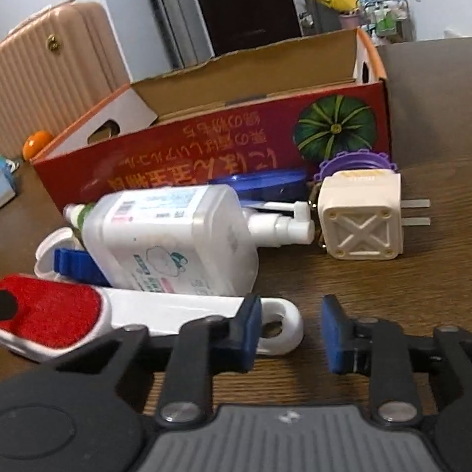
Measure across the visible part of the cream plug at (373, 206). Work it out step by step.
Physical size ≈ 4.9 cm
Opposite edges: (373, 169), (374, 258)
Size in the image = √((374 − 373)² + (258 − 169)²) = 89 px
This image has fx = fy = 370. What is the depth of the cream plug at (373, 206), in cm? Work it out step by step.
Distance = focal length × physical size / size in the image = 370 × 4.9 / 89 = 20.4 cm
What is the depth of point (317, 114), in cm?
24.4
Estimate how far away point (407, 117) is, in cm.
33.6
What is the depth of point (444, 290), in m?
0.174
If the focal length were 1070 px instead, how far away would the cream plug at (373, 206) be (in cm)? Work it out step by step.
Distance = focal length × physical size / size in the image = 1070 × 4.9 / 89 = 58.9 cm
